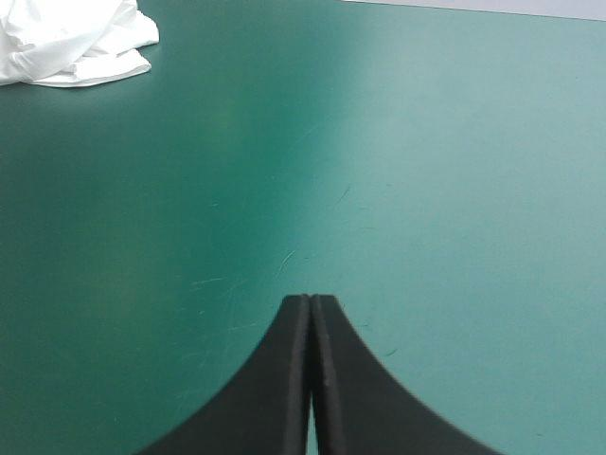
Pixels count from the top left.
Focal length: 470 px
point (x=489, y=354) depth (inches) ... 11.3
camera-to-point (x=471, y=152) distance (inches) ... 17.0
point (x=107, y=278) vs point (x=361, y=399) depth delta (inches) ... 10.3
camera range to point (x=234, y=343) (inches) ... 11.6
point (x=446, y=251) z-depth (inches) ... 13.7
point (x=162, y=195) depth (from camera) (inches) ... 15.6
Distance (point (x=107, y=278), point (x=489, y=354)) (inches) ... 10.2
